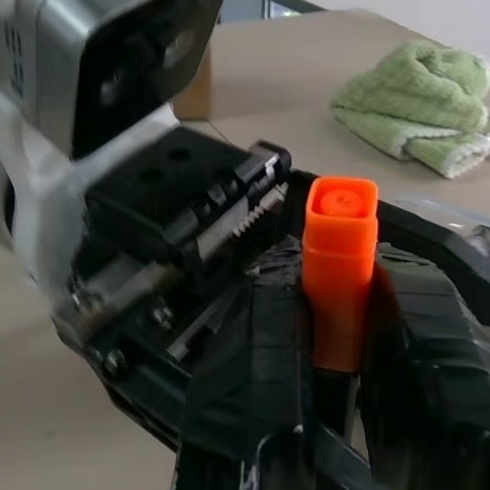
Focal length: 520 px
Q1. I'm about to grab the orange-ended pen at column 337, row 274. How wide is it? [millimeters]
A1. 10 millimeters

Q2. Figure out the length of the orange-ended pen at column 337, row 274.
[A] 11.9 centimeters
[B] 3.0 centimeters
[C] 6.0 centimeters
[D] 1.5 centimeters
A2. B

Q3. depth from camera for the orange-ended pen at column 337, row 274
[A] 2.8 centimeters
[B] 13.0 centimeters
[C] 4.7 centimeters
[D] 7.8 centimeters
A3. D

